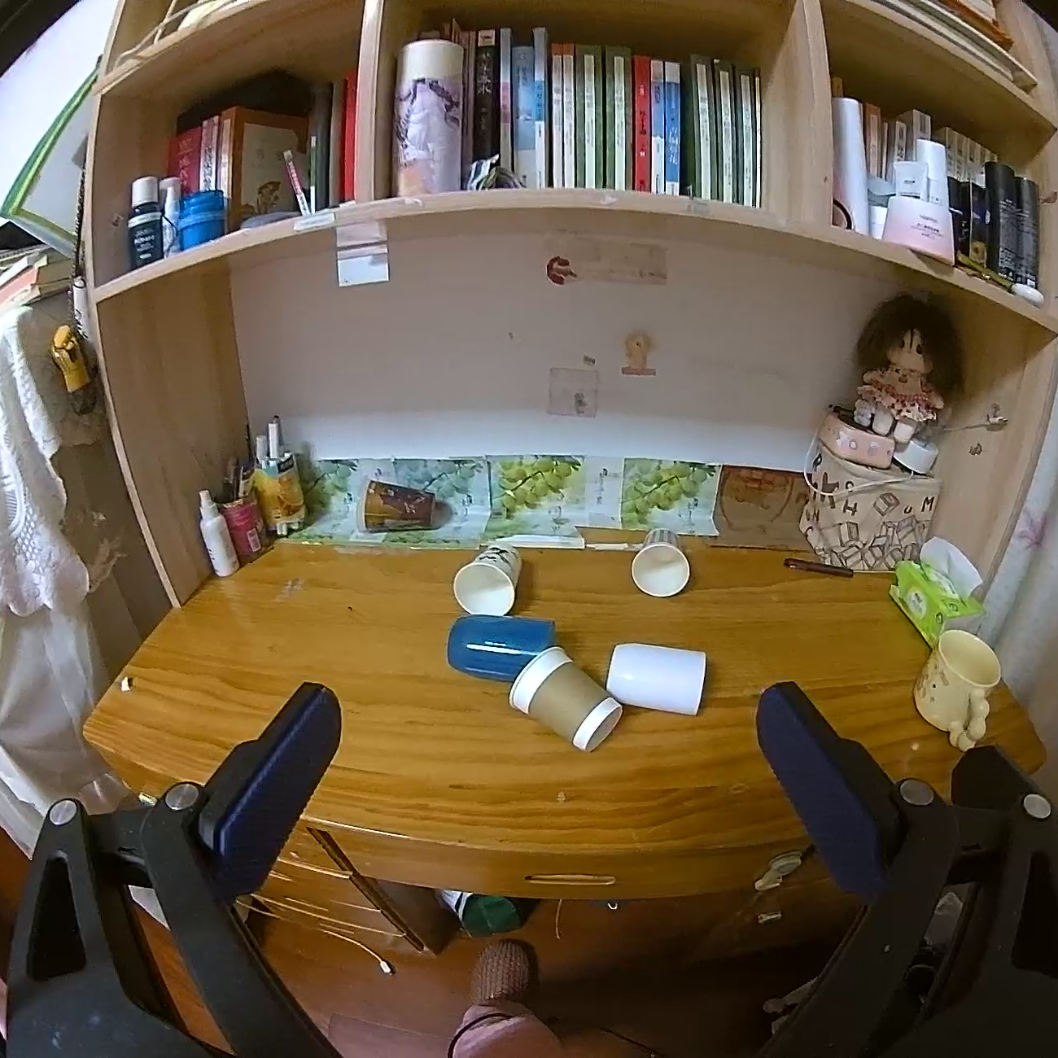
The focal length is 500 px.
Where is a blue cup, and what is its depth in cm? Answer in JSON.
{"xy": [499, 644], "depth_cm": 47.6}
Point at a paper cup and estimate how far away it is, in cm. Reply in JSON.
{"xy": [566, 697], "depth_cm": 41.6}
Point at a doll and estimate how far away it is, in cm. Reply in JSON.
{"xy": [904, 386], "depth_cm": 55.7}
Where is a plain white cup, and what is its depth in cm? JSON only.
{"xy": [657, 679], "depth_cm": 44.4}
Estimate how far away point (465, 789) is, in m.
0.390
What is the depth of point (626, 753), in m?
0.423
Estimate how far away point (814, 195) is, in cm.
30.7
